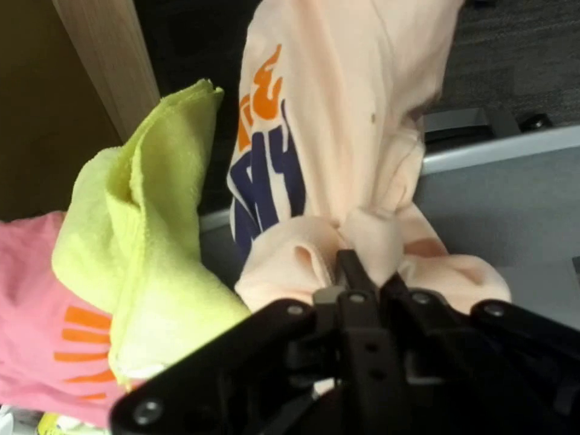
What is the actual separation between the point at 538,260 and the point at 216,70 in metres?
1.246

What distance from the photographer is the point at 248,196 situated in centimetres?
21.2

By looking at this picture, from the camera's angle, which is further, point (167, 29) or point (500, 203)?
point (167, 29)

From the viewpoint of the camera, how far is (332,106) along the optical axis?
0.184 meters

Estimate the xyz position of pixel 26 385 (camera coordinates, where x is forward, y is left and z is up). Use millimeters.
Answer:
(306, 184, -118)

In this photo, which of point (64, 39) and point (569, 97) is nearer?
point (64, 39)

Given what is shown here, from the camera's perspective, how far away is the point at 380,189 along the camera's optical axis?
7.21 inches

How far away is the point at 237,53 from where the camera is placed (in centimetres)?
128.8

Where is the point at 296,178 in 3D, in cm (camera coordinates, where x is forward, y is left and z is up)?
(19.1, -0.3, 1.7)

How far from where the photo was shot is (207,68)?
4.342ft

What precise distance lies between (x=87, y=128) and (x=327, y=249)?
19.95 inches

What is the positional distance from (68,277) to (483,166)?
0.748 ft

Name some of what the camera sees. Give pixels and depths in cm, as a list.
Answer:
- peach shirt [342, 109]: 18.2 cm
- grey chair [529, 199]: 19.2 cm

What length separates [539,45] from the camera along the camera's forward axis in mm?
1108

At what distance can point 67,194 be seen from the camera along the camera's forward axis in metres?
0.510

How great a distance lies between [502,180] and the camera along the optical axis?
18.8 centimetres

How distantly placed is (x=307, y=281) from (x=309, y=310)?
0.140 feet
